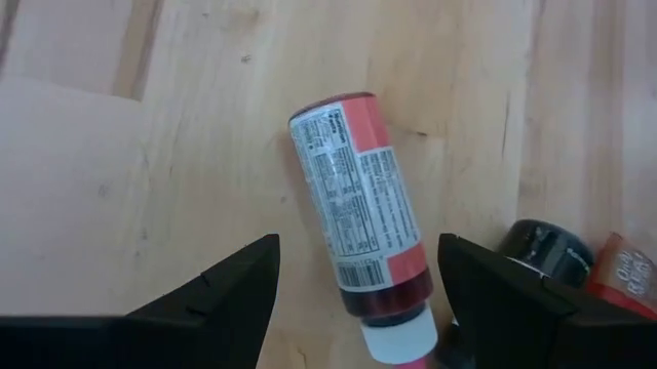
The small bottle at [358, 221]: less than 7 inches from camera? Return a boolean.
True
Which is farther out, the point at [217, 273] or the point at [231, 38]?
The farther one is the point at [231, 38].
How far does the small bottle at [358, 221] sit from the point at [231, 38]? A rough figure will do.
Approximately 4 inches.
Along the viewing direction, how far away is the point at [263, 97]? A rough figure will do.
It's 5 inches away.
Could you tell me how far apart the white cap at [399, 339] and the point at [24, 202] really are? A rough figure will do.
Roughly 5 inches in a straight line.
Guess how far the white cap at [399, 339] is from the lens. A rough figure will do.
I'd say 5 inches.
